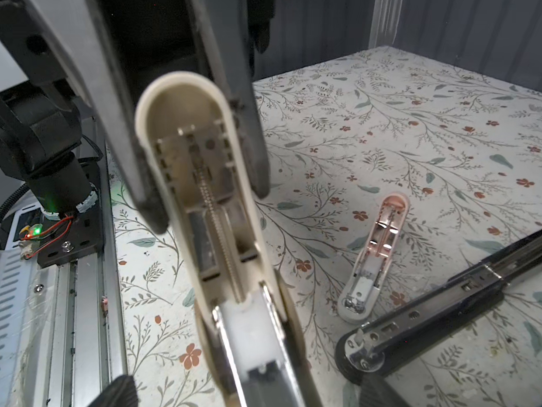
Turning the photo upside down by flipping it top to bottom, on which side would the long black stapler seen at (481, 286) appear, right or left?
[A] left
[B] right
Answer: B
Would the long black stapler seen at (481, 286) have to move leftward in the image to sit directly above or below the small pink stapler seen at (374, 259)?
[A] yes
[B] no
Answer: A
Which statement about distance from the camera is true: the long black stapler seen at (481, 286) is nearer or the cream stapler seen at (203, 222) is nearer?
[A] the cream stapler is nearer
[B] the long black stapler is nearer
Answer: A
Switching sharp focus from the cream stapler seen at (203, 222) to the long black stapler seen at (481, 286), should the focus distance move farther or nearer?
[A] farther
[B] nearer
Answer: A
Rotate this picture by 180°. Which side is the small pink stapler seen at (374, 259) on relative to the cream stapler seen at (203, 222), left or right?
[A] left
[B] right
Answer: A
